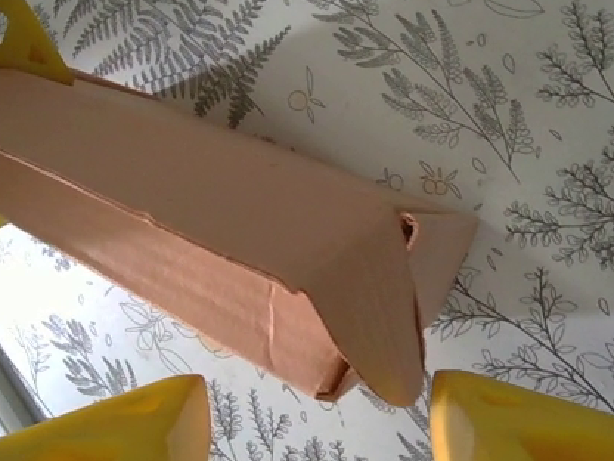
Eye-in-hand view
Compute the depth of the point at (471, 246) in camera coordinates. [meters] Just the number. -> 0.205
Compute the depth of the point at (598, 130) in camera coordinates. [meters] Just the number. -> 0.186
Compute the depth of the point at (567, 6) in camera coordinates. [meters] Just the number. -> 0.187
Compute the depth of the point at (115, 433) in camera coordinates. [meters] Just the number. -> 0.074
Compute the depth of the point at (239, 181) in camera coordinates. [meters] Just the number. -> 0.107
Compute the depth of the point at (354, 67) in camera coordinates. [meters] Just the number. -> 0.219
